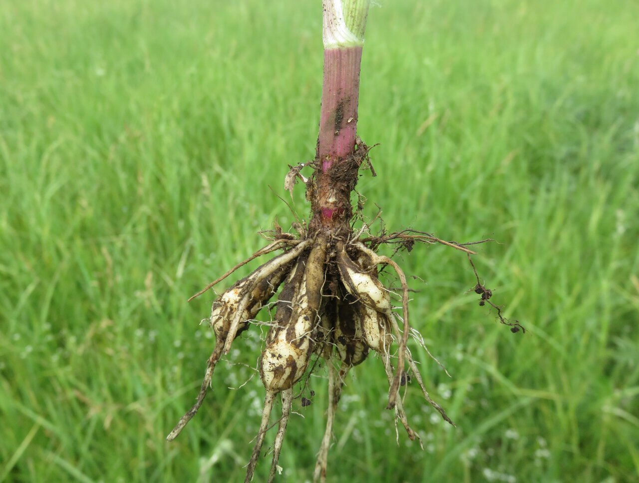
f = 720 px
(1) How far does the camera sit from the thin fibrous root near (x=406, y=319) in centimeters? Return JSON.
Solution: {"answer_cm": 19.9}
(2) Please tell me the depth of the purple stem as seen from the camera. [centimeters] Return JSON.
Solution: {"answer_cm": 20.0}
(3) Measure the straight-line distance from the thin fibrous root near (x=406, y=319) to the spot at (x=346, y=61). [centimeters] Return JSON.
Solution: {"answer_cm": 7.2}
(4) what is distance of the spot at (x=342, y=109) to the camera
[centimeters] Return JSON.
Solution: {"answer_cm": 19.9}
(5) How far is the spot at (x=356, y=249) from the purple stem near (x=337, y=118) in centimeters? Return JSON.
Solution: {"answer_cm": 4.1}
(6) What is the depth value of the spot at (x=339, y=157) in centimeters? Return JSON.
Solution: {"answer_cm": 20.5}
